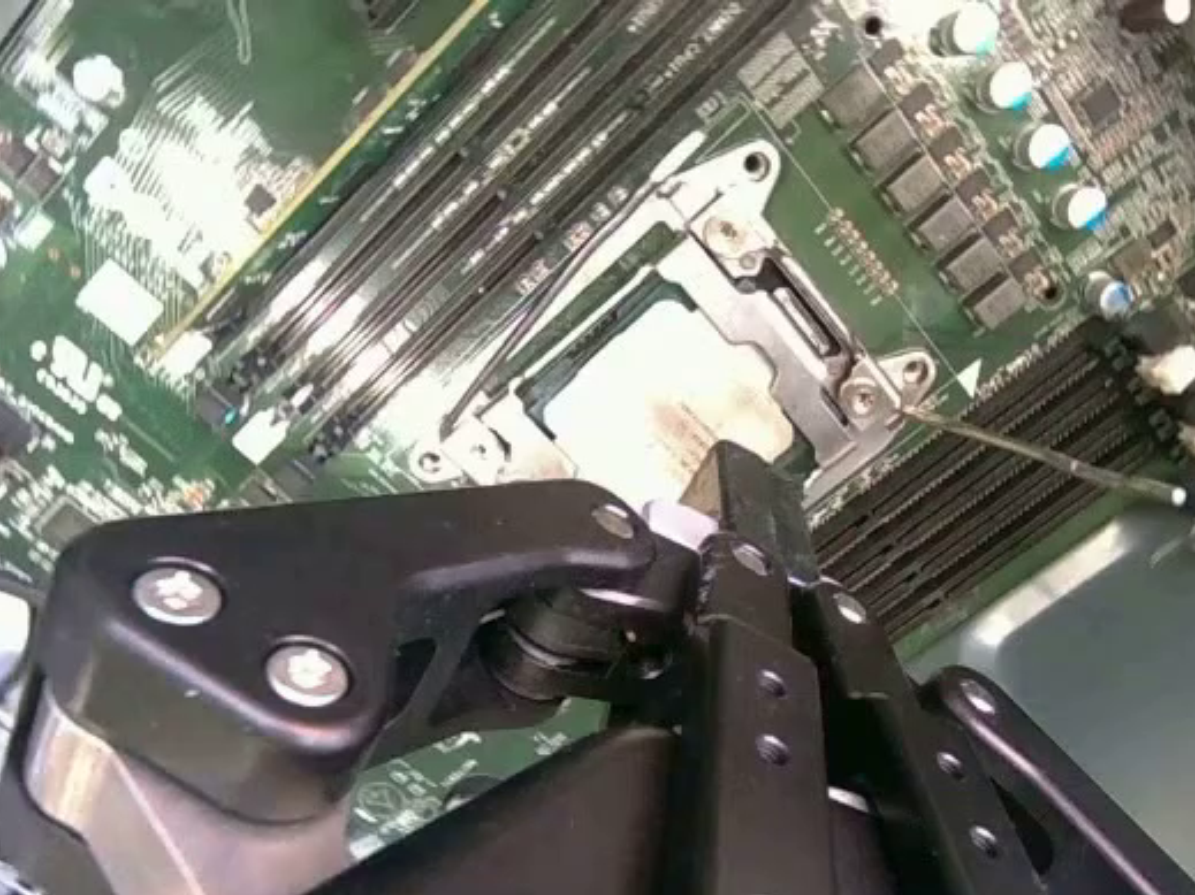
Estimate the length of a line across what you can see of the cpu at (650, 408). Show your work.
Physical size ≈ 4.8 cm
Endpoints: (557, 447), (763, 361)
Apparent size = √((763 − 557)² + (447 − 361)²) = 223 px
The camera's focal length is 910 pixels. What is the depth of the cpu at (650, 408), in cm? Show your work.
Distance from the camera = focal length × physical size / apparent size = 910 × 4.8 / 223 = 19.6 cm
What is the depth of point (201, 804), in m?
0.066
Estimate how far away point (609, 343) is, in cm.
19.0
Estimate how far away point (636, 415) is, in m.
0.197
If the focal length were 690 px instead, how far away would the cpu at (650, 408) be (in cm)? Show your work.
Distance from the camera = focal length × physical size / apparent size = 690 × 4.8 / 223 = 14.9 cm
